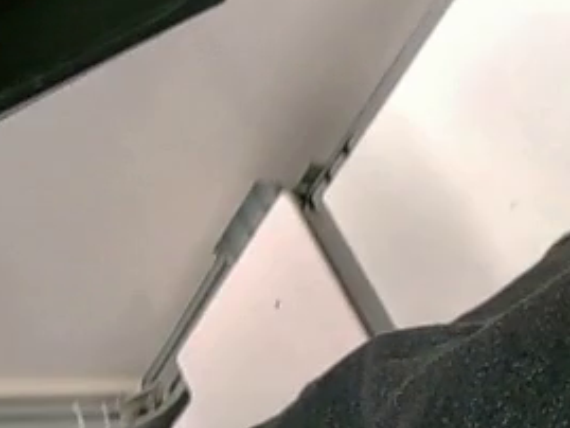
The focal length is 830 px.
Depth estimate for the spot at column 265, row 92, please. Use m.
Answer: It's about 0.699m away.
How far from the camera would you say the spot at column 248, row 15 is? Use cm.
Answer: Roughly 64.4cm.
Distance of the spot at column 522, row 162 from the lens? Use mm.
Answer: It's about 532mm away.
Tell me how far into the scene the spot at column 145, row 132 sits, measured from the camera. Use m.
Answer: I'd estimate 0.683m.
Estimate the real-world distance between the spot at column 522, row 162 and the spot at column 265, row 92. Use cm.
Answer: That's roughly 24.3cm.
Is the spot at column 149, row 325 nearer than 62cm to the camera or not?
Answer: no
